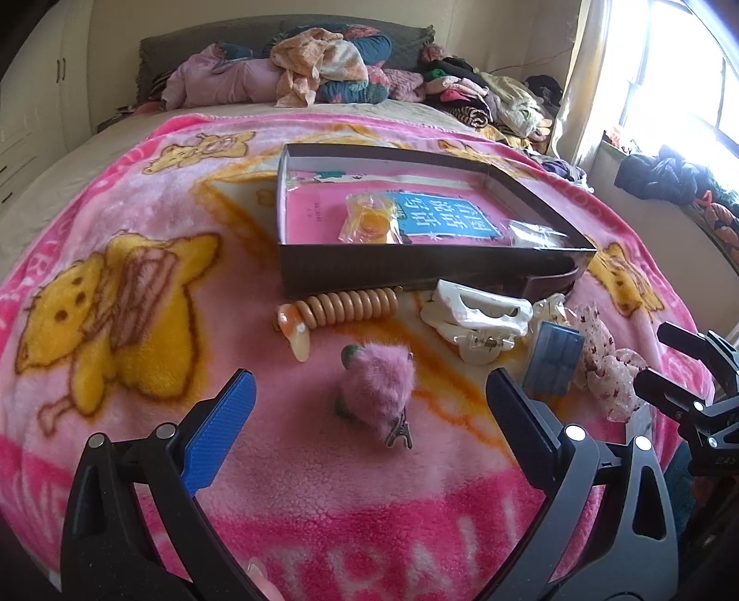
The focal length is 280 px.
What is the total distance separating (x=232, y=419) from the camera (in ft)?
0.28

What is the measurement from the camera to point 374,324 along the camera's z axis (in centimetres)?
17.1

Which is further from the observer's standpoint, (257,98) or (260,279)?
(257,98)

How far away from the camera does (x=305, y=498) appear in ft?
0.32

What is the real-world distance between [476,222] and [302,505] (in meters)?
0.29

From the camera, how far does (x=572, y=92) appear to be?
1.10 m

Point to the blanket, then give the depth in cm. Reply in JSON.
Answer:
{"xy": [139, 222], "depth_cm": 21.9}

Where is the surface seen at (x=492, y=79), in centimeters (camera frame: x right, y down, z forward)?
(85.5, -147.7, 140.9)

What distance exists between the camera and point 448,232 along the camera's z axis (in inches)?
9.96

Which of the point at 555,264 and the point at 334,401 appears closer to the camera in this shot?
the point at 334,401

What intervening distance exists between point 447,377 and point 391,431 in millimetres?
52

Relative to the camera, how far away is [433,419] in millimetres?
134

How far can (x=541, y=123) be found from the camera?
1.31 meters

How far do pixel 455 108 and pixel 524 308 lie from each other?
1.65m

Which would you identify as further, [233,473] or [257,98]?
[257,98]

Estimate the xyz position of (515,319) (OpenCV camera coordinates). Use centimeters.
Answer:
(9.3, 1.6, 16.4)

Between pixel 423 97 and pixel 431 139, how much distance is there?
1259mm

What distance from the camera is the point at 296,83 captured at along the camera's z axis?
864mm
